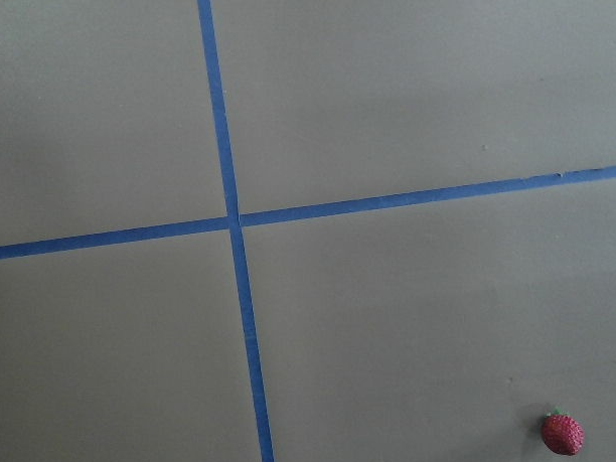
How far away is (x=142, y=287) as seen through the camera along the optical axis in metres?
0.368

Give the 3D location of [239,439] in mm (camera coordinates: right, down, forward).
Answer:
(-56, 168, 375)

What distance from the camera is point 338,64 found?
0.370 meters

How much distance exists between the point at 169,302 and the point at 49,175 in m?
0.135

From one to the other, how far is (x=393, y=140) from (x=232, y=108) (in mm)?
130

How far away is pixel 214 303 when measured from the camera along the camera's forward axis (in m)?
0.371

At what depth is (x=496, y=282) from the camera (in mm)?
382

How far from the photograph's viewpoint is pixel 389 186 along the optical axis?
375 mm

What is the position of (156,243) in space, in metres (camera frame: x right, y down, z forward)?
(-0.119, 0.010, 0.367)

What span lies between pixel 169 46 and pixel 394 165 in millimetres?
198

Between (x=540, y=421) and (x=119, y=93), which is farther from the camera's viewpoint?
(x=540, y=421)

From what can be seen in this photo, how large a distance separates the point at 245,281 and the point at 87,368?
14.3 centimetres

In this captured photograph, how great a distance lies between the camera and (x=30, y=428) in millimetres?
366

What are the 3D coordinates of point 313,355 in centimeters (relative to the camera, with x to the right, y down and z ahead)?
(0.4, 10.1, 37.6)

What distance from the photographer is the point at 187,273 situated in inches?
14.53

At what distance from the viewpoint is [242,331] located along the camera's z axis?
14.67 inches

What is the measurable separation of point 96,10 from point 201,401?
316 mm

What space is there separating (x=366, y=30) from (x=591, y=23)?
18.3 centimetres

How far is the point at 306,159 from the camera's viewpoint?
1.218 ft
